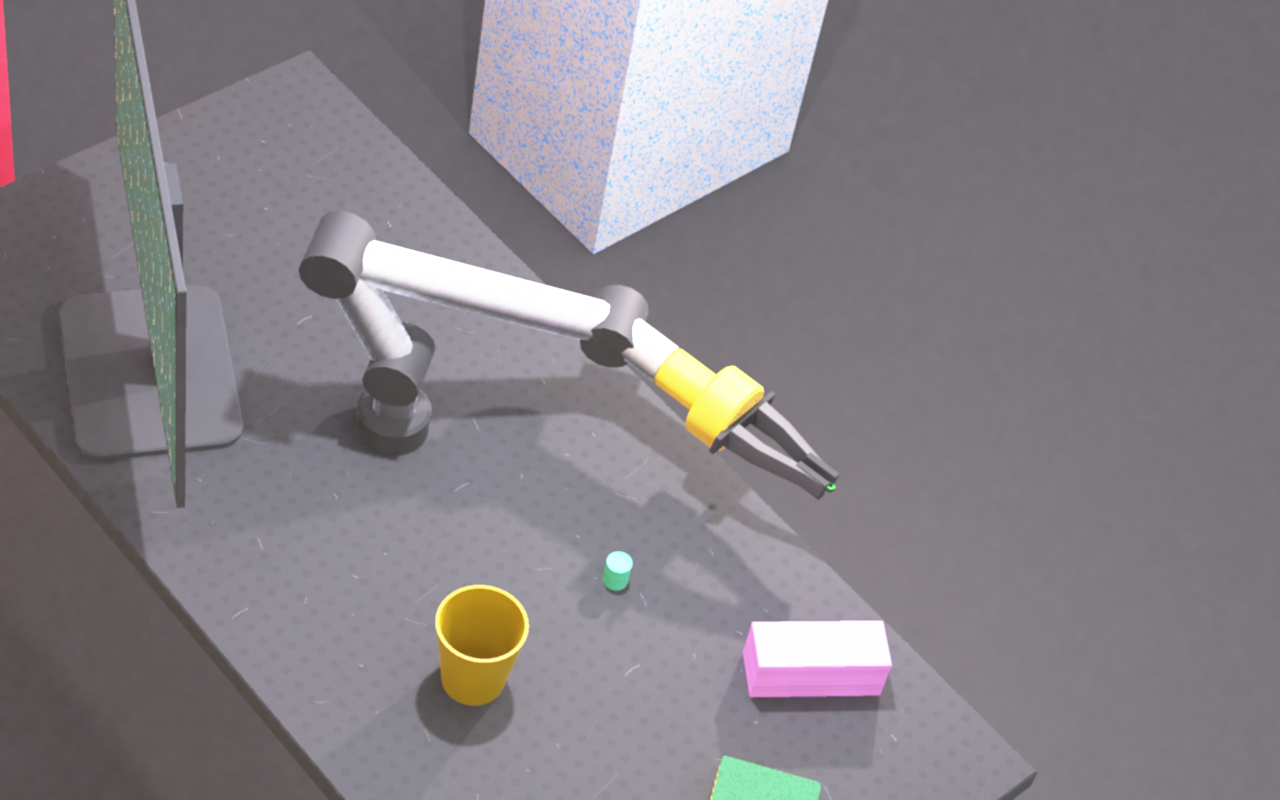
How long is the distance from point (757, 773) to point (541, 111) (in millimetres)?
1482

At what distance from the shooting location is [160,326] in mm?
2392

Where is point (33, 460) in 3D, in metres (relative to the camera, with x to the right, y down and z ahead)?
(-0.798, 0.080, 3.328)

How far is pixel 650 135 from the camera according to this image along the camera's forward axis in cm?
358.1

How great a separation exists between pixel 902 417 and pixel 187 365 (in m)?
1.268

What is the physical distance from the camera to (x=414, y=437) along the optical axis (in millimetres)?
2610

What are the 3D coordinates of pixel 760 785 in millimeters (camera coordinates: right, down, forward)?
(114, 364, 2388)

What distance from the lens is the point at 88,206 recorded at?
2783mm

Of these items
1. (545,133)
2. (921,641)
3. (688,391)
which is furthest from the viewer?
(545,133)

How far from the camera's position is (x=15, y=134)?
3697 mm

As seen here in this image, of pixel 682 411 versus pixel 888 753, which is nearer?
pixel 888 753

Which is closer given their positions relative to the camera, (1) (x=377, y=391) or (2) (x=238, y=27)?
(1) (x=377, y=391)

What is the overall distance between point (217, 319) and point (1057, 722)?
1265 mm

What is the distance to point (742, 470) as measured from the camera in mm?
3487

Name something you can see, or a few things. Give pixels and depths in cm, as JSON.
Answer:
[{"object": "cylinder", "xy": [617, 571], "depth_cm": 252.9}, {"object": "monitor", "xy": [118, 318], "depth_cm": 267.4}]

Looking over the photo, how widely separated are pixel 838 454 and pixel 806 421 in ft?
0.228

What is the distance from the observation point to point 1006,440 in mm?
3590

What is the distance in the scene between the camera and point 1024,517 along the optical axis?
3.504m
